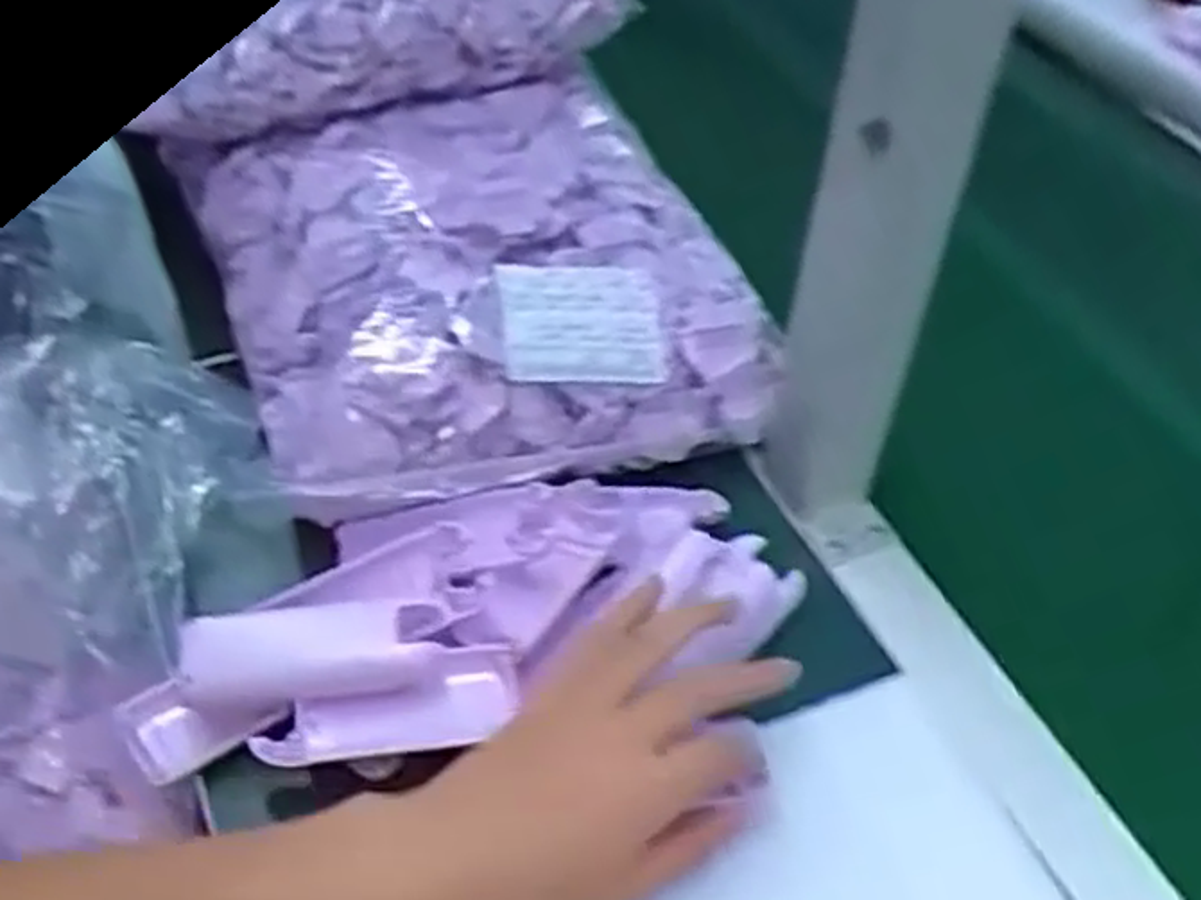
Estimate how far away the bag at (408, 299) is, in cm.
64.2
